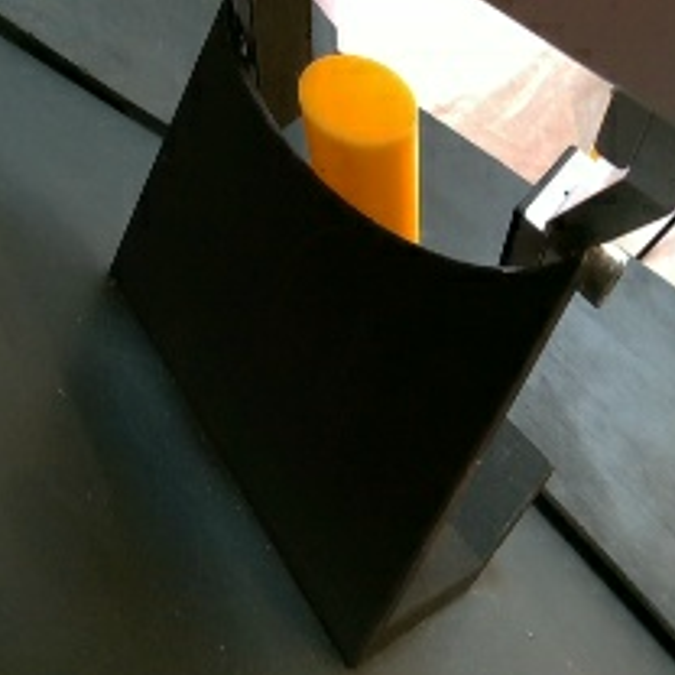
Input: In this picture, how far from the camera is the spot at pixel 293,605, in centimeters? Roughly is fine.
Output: 11 centimetres
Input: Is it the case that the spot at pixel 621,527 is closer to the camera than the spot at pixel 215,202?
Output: no
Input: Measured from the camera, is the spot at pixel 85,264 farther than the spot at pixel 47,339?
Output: yes
